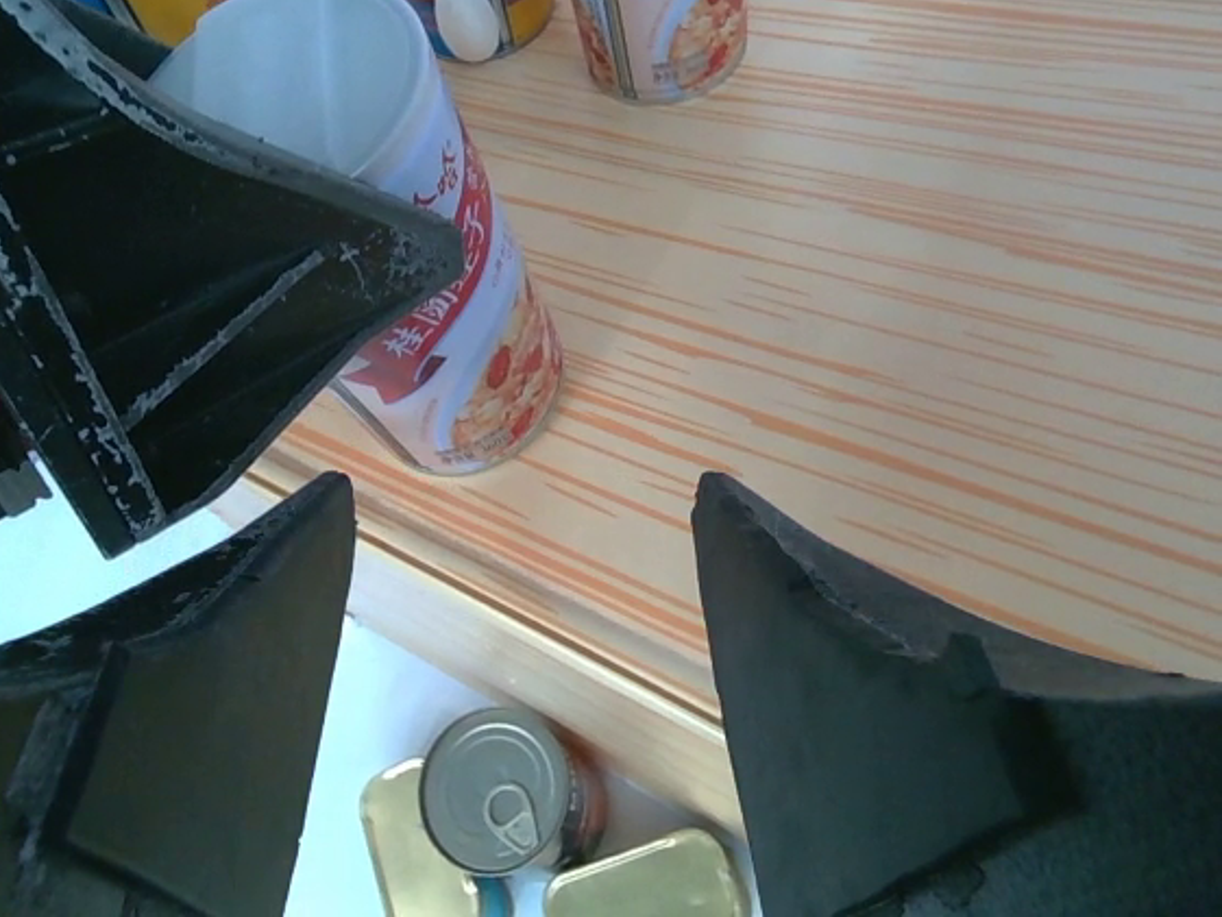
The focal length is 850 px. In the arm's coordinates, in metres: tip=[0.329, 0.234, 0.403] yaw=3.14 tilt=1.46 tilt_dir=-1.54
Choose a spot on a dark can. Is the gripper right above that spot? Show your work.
Dark can: pixel (512, 796)
Spot straight below the gripper: (608, 626)
Offset right in the image ≈ -0.086 m
Offset up in the image ≈ -0.013 m
Image right, in the arm's axes = (cos(yaw), sin(yaw)) = (cos(3.14), sin(3.14)) = (-1.000, 0.002)
Image up, in the arm's axes = (-sin(yaw), cos(yaw)) = (-0.002, -1.000)
Move = offset right · image right + offset up · image up = -0.086 · (-1.000, 0.002) + (-0.013) · (-0.002, -1.000) = (0.086, 0.013) m
Goal = tip + move = (0.329, 0.234) + (0.086, 0.013) = (0.415, 0.247) m
Distance to move = √(0.086² + 0.013²) = 0.087 m
Lined up (within 0.02 m)? 0.087 ≥ 0.02, so no
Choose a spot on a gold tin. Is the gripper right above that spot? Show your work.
Gold tin: pixel (682, 874)
Spot straight below the gripper: (608, 626)
Offset right in the image ≈ -0.015 m, ignoring height (the point only appears right of the landing spot because of the viewpoint)
Offset up in the image ≈ -0.045 m
Image right, in the arm's axes = (cos(yaw), sin(yaw)) = (cos(3.14), sin(3.14)) = (-1.000, 0.002)
Image up, in the arm's axes = (-sin(yaw), cos(yaw)) = (-0.002, -1.000)
Move = offset right · image right + offset up · image up = -0.015 · (-1.000, 0.002) + (-0.045) · (-0.002, -1.000) = (0.015, 0.045) m
Goal = tip + move = (0.329, 0.234) + (0.015, 0.045) = (0.344, 0.279) m
Distance to move = √(0.015² + 0.045²) = 0.047 m
Lined up (within 0.02 m)? 0.047 ≥ 0.02, so no
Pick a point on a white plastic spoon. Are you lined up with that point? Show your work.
White plastic spoon: pixel (465, 11)
Spot straight below the gripper: (608, 626)
Offset right in the image ≈ -0.040 m
Offset up in the image ≈ 0.240 m
Image right, in the arm's axes = (cos(yaw), sin(yaw)) = (cos(3.14), sin(3.14)) = (-1.000, 0.002)
Image up, in the arm's axes = (-sin(yaw), cos(yaw)) = (-0.002, -1.000)
Move = offset right · image right + offset up · image up = -0.040 · (-1.000, 0.002) + 0.240 · (-0.002, -1.000) = (0.040, -0.240) m
Goal = tip + move = (0.329, 0.234) + (0.040, -0.240) = (0.369, -0.006) m
Distance to move = √(0.040² + (-0.240)²) = 0.243 m
Lined up (within 0.02 m)? 0.243 ≥ 0.02, so no
